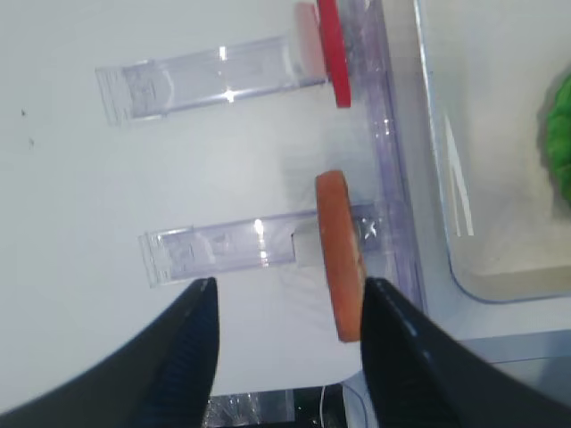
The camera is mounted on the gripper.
The camera is separated from point [154, 152] by 29.8cm.
The scene depth at point [139, 125] is 29.6cm.
Of the pair point [240, 362] and point [358, 319], the one farther out is point [240, 362].
From the lens, point [292, 182] is about 29.3cm away.
Along the camera's viewing axis, point [502, 187] is 28.1cm out.
